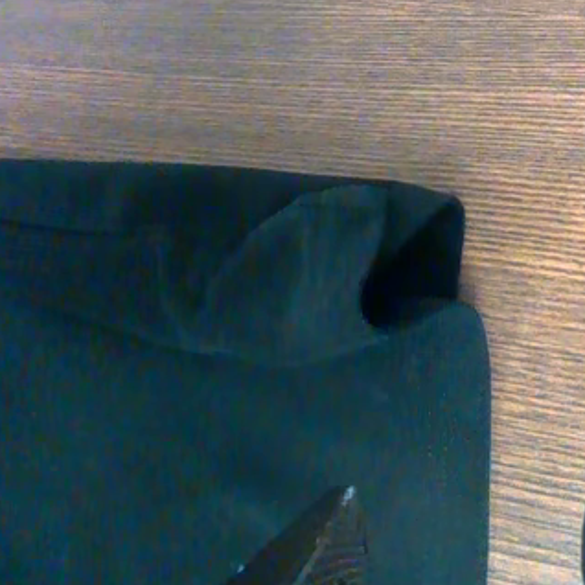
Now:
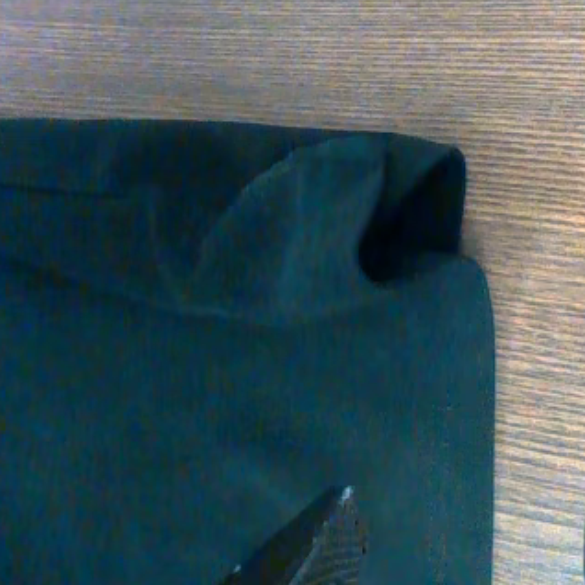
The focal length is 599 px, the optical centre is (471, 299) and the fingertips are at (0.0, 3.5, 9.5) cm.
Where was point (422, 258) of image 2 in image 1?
[421, 303]
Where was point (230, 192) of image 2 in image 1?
[237, 235]
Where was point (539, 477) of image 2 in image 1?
[534, 517]
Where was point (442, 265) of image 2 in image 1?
[440, 310]
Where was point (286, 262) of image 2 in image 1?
[290, 304]
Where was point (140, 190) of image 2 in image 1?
[149, 231]
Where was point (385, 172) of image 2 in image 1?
[387, 218]
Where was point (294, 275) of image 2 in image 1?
[298, 317]
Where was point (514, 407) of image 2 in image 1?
[508, 448]
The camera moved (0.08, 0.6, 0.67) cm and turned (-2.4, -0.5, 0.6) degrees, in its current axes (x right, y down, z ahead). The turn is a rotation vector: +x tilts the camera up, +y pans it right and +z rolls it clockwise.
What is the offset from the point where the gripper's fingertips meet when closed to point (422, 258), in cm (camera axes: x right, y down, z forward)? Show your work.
Same point in image 1: (421, 303)
Lens distortion: small
With the camera's turn undone = (421, 303) rotated by (2.4, 0.5, -0.6) degrees = (426, 278)
Shift in y = 278 − 258 = 20 px
Pixels from centre = 278 − 299 = -21 px
Depth = (focal length × move down − pixels from centre × move ahead) / shift = (599 × 0.6 − (-21) × 0.67) / 20 = (359.4 − (-14.07)) / 20 = 373.47 / 20 = 18.7 cm
Right of the camera = (x − centre x) × depth / focal length = (422 − 471) × 18.7 / 599 = -1.5 cm
Down from the camera = (y − centre y) × depth / focal length = (258 − 299) × 18.7 / 599 = -1.3 cm
Offset = (right, down, depth) − fingertips = (-1.5, -1.3, 18.7) − (0.0, 3.5, 9.5) = (-1.5, -4.8, 9.2) cm
Is that point where the fingertips would close? no
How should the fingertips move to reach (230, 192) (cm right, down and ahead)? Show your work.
Same point in image 1: (237, 235)
Lens distortion: small
With the camera's turn undone = (237, 235) rotated by (2.4, 0.5, -0.6) degrees = (241, 212)
Shift in y = 212 − 192 = 20 px
Pixels from centre = 212 − 299 = -87 px
Depth = (focal length × move down − pixels from centre × move ahead) / shift = (599 × 0.6 − (-87) × 0.67) / 20 = (359.4 − (-58.29)) / 20 = 417.69 / 20 = 20.9 cm
Right of the camera = (x − centre x) × depth / focal length = (230 − 471) × 20.9 / 599 = -8.4 cm
Down from the camera = (y − centre y) × depth / focal length = (192 − 299) × 20.9 / 599 = -3.7 cm
Offset = (right, down, depth) − fingertips = (-8.4, -3.7, 20.9) − (0.0, 3.5, 9.5) = (-8.4, -7.2, 11.4) cm
Is that point where the fingertips would close? no
